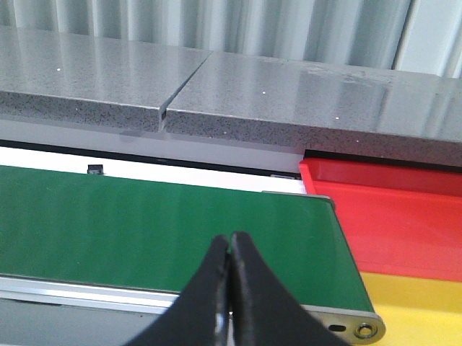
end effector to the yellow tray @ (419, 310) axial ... 172 mm
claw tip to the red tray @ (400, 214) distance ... 445 mm
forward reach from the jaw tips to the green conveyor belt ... 162 mm
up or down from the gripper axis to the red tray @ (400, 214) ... down
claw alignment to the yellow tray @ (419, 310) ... 176 mm right / 177 mm down
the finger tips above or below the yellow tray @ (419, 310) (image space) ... above
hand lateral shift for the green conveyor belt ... 124 mm left
